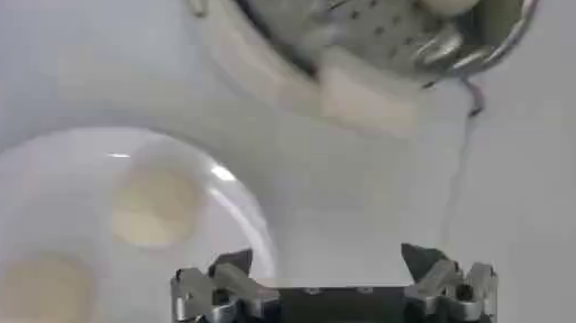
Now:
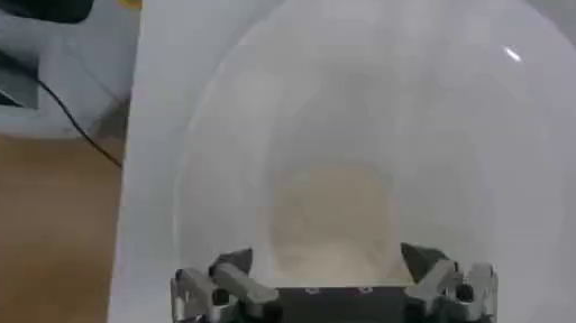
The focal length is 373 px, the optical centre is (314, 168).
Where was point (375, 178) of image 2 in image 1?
[87, 273]
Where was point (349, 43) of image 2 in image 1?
[87, 173]
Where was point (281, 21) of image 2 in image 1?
[27, 151]
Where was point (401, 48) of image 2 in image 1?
[130, 183]
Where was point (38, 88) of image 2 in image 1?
out of view
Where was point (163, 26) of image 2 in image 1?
out of view
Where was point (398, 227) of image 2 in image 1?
[96, 312]
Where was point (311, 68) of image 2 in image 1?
[50, 185]
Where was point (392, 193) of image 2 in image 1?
[98, 285]
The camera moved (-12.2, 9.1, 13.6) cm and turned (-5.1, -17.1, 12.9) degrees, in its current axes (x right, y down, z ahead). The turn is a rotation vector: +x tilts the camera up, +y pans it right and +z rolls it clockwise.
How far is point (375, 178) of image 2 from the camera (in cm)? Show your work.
Match in image 1: (87, 273)
Lens distortion: small
Corrected for the turn = (87, 273) rotated by (5.1, 17.1, -12.9) degrees = (243, 258)
Disparity in x = 243 - 375 = -132 px
Pixels from centre = 243 - 314 = -71 px
Depth = (focal length * move right - pixels from centre * move ahead) / disparity = (373 * (-12.2) - (-71) * 13.6) / (-132) = (-4550.6 - (-965.6)) / (-132) = -3585 / (-132) = 27.2 cm
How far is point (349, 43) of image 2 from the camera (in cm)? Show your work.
Match in image 1: (87, 173)
Lens distortion: small
Corrected for the turn = (87, 173) rotated by (5.1, 17.1, -12.9) degrees = (221, 174)
Disparity in y = 174 - 43 = 131 px
Pixels from centre = 174 - 168 = 6 px
Depth = (focal length * move down - pixels from centre * move ahead) / disparity = (373 * 9.1 - 6 * 13.6) / 131 = (3394.3 - 81.6) / 131 = 3312.7 / 131 = 25.3 cm
